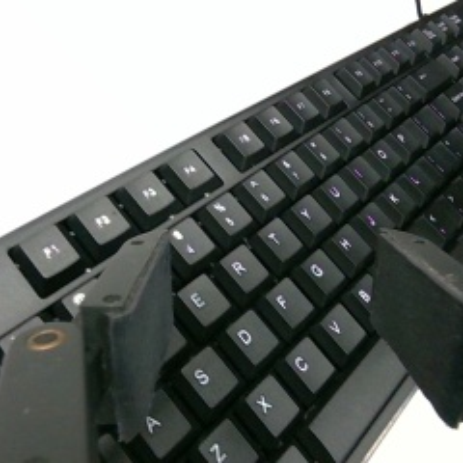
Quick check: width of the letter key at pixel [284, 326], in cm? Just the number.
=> 1.4
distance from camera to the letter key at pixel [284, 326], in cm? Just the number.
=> 14.1
